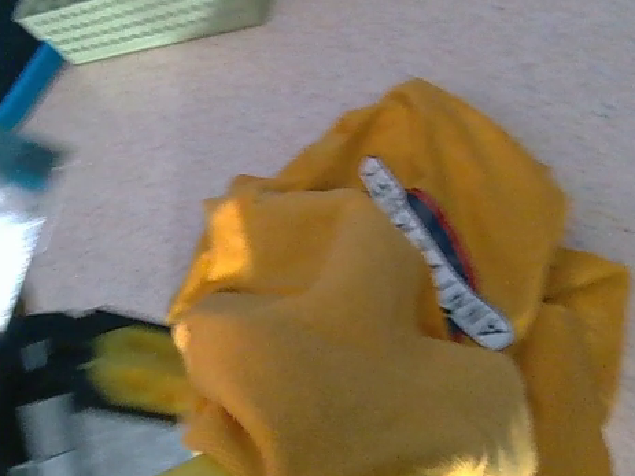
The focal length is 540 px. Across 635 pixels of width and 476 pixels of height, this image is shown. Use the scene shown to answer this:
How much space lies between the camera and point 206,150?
49.7 cm

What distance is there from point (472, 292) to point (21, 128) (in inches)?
23.24

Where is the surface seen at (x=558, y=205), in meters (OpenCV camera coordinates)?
(0.131, -0.018, 0.303)

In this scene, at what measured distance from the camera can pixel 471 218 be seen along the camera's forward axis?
310mm

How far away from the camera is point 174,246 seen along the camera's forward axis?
45.6cm

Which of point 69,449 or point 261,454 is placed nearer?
point 261,454

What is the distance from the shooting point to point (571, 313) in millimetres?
298

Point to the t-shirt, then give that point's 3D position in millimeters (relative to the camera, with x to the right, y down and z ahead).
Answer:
[361,377], at (7, 24, 90)

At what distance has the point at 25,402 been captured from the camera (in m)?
0.133

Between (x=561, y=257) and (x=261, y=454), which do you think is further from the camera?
(x=561, y=257)

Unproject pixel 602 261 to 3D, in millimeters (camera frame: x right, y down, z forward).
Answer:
(159, 13, 311)

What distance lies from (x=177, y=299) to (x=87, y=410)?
0.232m

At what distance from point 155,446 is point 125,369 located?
26 millimetres

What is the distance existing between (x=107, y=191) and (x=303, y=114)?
0.688 feet

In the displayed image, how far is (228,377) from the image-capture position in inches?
3.20

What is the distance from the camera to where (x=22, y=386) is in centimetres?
14.0

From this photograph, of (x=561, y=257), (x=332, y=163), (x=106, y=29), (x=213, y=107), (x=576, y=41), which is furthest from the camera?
(x=106, y=29)

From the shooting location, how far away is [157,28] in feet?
1.870

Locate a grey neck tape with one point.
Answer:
[432,254]
